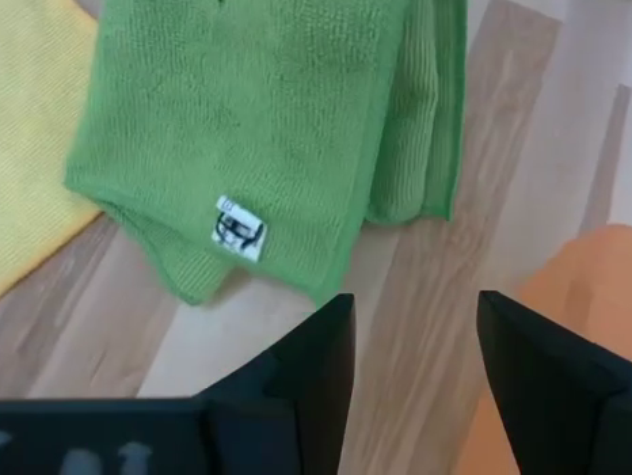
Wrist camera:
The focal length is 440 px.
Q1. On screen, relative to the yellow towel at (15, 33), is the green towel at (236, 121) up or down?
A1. Down

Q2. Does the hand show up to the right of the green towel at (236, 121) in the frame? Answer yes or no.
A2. Yes

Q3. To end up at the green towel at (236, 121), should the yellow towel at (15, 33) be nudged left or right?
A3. Right

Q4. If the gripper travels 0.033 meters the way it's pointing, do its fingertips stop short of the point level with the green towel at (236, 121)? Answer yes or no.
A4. Yes

